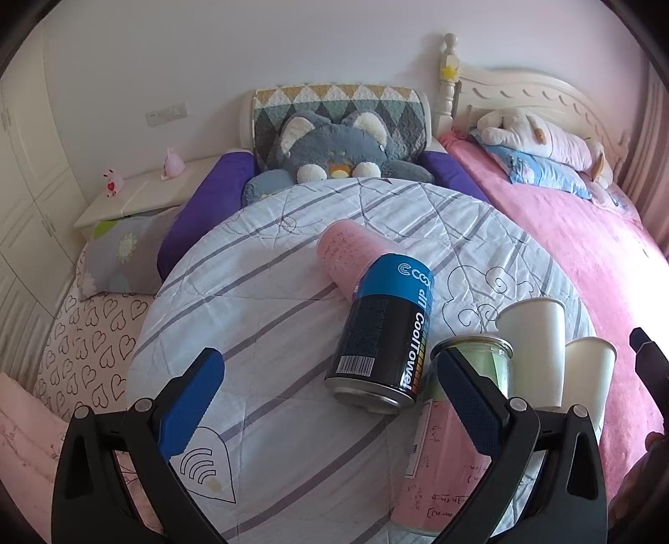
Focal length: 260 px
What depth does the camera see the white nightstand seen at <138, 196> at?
0.954 m
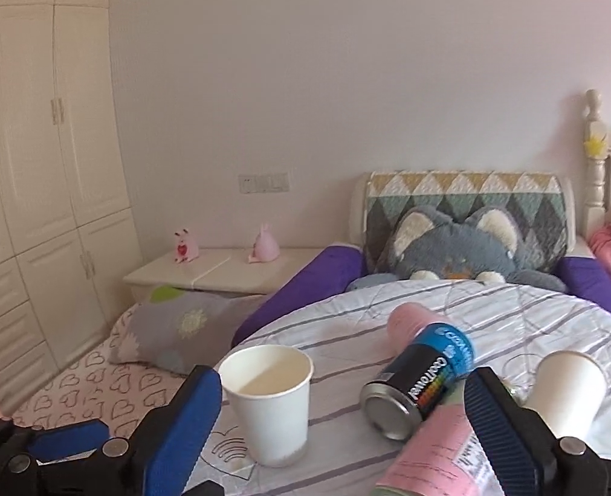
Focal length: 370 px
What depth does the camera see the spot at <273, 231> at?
1.678 m
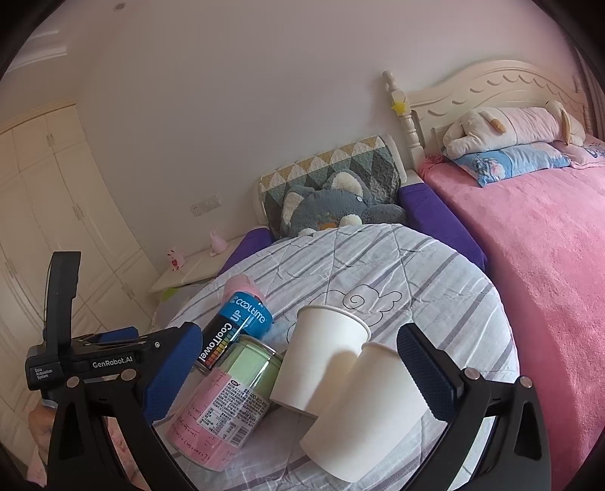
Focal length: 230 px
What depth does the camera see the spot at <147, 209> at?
1.591 m
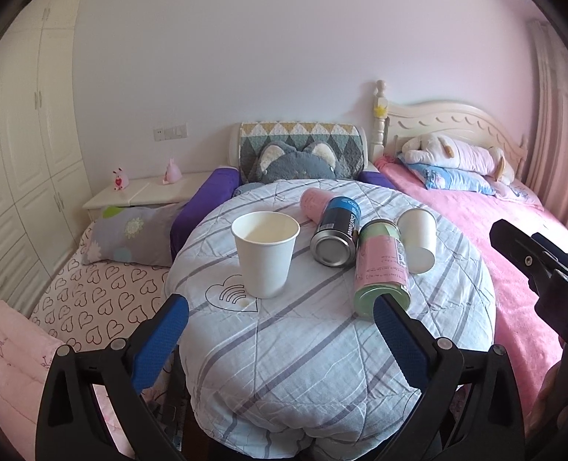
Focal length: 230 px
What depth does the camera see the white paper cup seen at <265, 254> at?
0.227 m
